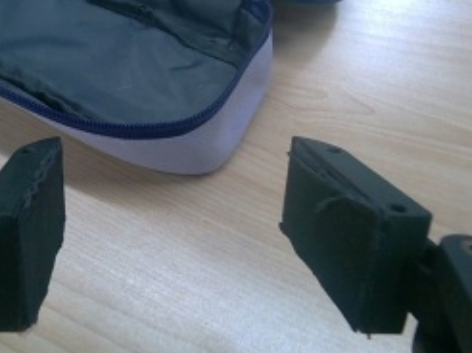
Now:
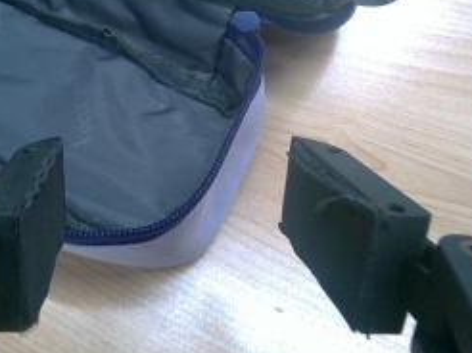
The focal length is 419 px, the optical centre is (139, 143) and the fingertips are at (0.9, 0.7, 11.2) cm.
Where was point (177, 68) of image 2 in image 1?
[201, 36]
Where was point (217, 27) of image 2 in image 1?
out of view
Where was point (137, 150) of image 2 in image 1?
[168, 93]
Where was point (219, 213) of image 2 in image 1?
[235, 134]
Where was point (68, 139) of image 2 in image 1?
[111, 85]
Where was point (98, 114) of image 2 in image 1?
[137, 68]
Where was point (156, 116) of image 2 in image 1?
[183, 70]
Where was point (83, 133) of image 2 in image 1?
[124, 80]
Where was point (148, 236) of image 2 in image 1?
[170, 132]
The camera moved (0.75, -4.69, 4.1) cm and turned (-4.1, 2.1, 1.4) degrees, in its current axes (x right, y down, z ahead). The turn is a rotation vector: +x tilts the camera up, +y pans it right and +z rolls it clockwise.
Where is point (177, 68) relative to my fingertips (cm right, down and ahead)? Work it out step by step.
Same point in image 1: (201, 36)
Lens distortion: small
Corrected for the turn = (201, 36) rotated by (4.1, -2.1, -1.4) degrees = (183, 3)
Disparity in y = 3 - 68 = -65 px
Pixels from centre = 3 - 143 = -140 px
Depth = (focal length * move down - pixels from centre * move ahead) / disparity = (419 * (-4.69) - (-140) * 4.1) / (-65) = (-1965.11 - (-574)) / (-65) = -1391.11 / (-65) = 21.4 cm
Right of the camera = (x - centre x) * depth / focal length = (177 - 139) * 21.4 / 419 = 1.9 cm
Down from the camera = (y - centre y) * depth / focal length = (68 - 143) * 21.4 / 419 = -3.8 cm
From the fingertips = (right, down, depth) - fingertips = (1.9, -3.8, 21.4) - (0.9, 0.7, 11.2) = (1.0, -4.5, 10.2) cm
Between the fingers? no
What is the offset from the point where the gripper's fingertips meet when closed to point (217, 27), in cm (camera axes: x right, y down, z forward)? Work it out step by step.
Same point in image 1: out of view, so can't triangulate
Estimated depth ~ 19.3 cm
Right of the camera = (x - centre x) * depth / focal length = (217 - 139) * 19.3 / 419 = 3.6 cm
Down from the camera = (y - centre y) * depth / focal length = (27 - 143) * 19.3 / 419 = -5.3 cm
From the fingertips = (right, down, depth) - fingertips = (3.6, -5.3, 19.3) - (0.9, 0.7, 11.2) = (2.7, -6.0, 8.1) cm
Between the fingers? no
